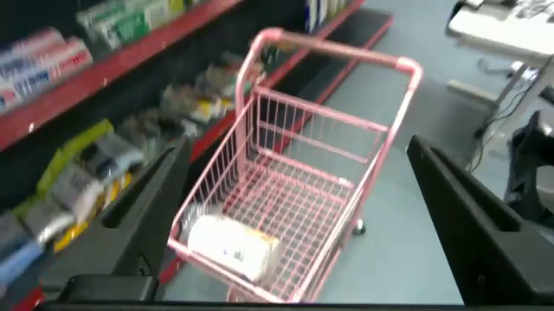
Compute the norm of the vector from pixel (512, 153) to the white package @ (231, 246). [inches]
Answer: roughly 70.1 inches
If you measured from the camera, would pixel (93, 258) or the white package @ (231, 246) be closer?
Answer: That would be pixel (93, 258).
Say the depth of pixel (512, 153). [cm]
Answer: Pixel (512, 153) sits about 159.4 centimeters away.
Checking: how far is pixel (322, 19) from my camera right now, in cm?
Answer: That's 146.9 centimeters.
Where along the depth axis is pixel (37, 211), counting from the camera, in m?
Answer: I'd say 0.871 meters.
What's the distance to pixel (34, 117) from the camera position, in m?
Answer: Somewhere near 0.584 meters.
